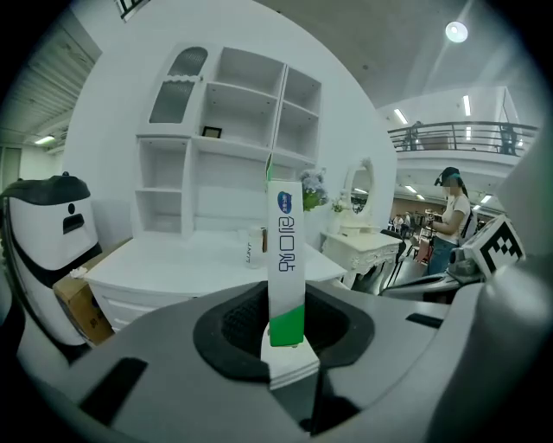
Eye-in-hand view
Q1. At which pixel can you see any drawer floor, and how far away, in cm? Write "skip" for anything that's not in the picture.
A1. skip

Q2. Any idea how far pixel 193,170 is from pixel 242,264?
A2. Roughly 57.3 cm.

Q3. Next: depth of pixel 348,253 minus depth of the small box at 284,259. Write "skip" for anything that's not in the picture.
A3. By about 84.1 cm.

